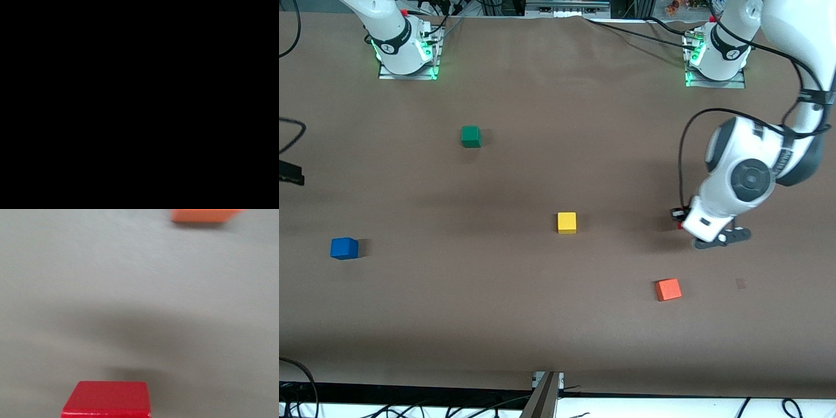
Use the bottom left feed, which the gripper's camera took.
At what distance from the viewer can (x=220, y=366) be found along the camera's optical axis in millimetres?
274

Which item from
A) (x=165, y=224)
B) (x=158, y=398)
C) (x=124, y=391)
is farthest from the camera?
(x=158, y=398)

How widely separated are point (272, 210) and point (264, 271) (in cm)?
5.3

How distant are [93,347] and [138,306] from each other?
6.2 cm

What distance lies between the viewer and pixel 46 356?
275 mm

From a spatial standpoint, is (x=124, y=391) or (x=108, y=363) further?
(x=108, y=363)

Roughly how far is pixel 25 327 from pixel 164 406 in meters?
0.168

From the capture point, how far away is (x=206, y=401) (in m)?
0.279

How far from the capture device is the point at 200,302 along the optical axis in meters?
0.265

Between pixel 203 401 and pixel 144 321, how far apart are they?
0.105m

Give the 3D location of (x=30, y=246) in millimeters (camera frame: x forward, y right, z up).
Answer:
(260, -105, 65)

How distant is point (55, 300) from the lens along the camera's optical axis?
267 mm

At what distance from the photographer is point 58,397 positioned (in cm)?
28.1

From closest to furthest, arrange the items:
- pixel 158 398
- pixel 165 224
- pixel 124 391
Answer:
1. pixel 124 391
2. pixel 165 224
3. pixel 158 398

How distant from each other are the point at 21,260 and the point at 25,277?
0.057 ft

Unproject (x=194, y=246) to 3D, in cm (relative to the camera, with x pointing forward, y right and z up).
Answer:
(25.8, 5.0, 6.1)

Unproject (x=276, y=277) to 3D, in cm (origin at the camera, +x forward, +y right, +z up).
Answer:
(26.1, 12.7, 3.2)

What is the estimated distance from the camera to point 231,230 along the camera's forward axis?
25.6 centimetres

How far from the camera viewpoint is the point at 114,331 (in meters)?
0.270

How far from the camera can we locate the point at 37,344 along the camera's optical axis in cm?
27.3

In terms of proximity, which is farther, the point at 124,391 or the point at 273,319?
the point at 273,319

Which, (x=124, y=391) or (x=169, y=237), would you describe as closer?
(x=124, y=391)

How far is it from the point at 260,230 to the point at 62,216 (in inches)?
7.13
